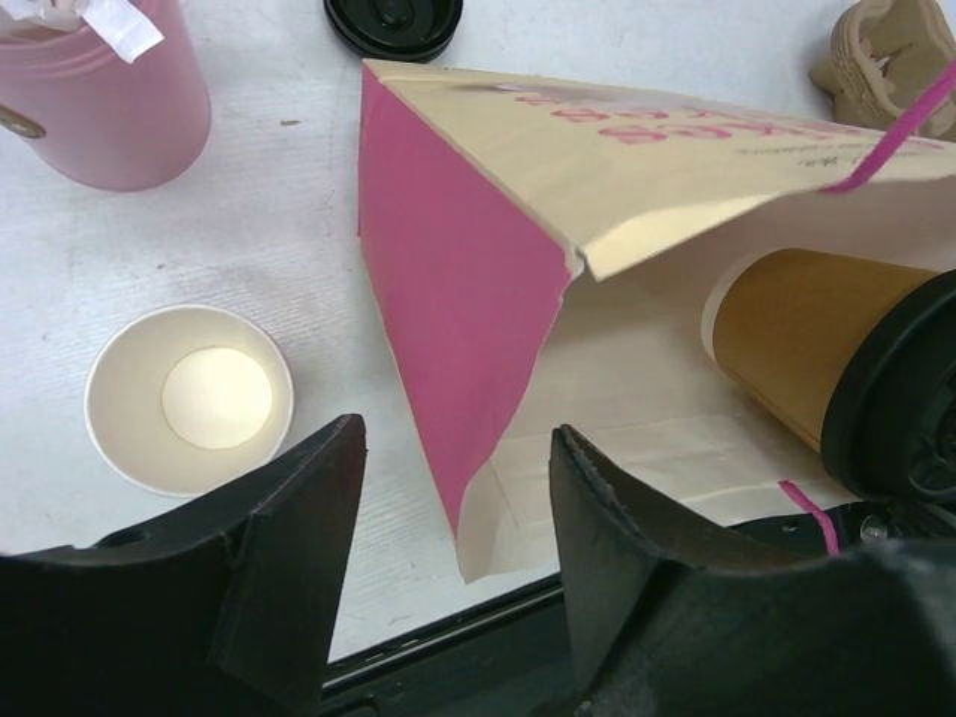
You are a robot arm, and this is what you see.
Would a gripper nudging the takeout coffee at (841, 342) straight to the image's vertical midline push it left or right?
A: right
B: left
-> B: left
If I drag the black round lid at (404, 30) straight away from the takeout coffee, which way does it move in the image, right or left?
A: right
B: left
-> B: left
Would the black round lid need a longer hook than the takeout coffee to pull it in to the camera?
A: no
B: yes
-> B: yes
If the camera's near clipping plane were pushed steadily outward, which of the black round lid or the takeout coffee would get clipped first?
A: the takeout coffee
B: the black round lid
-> A: the takeout coffee
